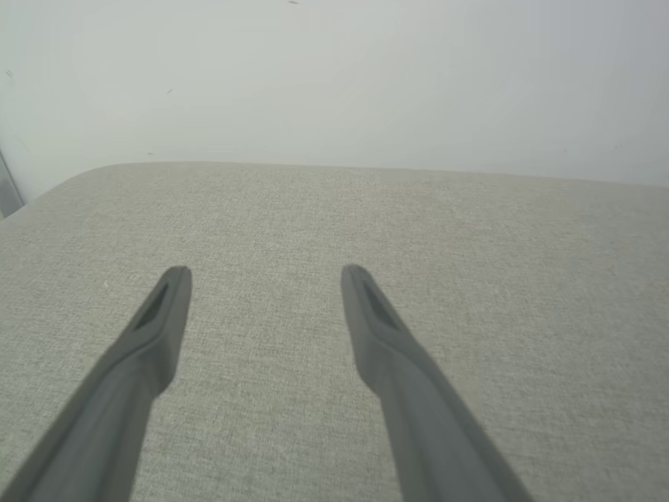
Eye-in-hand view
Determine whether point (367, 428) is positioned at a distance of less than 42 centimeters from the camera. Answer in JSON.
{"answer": true}
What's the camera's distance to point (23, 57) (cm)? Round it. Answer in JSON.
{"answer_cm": 57}
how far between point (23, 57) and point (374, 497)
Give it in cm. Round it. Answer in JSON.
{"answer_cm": 81}
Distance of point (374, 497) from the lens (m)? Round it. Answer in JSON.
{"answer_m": 0.16}
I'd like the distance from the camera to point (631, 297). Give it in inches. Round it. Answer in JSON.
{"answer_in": 11}
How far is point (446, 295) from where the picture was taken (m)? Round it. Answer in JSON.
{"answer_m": 0.26}
